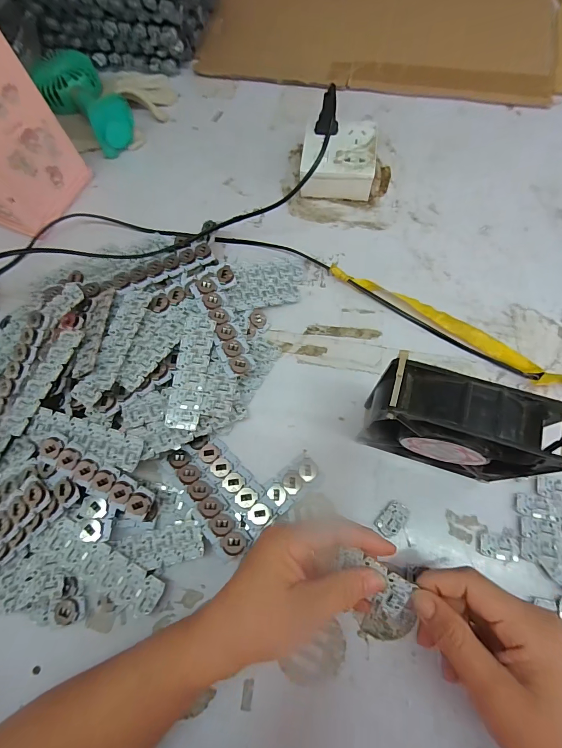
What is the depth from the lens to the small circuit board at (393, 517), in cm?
30.9
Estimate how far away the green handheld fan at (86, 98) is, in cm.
49.1
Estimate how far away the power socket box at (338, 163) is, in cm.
43.6
